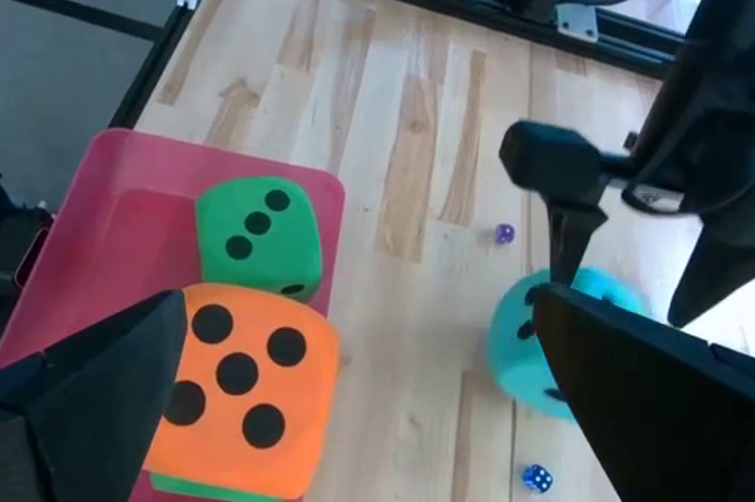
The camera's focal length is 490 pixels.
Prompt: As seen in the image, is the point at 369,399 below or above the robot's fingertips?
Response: Below.

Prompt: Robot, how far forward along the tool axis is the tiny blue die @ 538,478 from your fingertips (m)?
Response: 0.167 meters.

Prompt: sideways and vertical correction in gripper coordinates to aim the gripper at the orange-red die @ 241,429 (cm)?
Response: Left by 4.4 centimeters, then down by 8.3 centimeters.

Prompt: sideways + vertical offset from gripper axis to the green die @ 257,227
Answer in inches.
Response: Left by 2.2 inches, then down by 2.0 inches.

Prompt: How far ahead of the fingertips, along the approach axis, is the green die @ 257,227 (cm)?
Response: 19.9 centimeters.

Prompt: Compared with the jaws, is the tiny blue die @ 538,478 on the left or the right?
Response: Right.

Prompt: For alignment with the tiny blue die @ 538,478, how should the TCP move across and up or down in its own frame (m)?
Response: Right by 0.142 meters, then down by 0.233 meters.

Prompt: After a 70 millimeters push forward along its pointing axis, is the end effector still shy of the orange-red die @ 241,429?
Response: Nope.

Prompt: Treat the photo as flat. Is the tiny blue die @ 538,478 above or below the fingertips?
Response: Below.

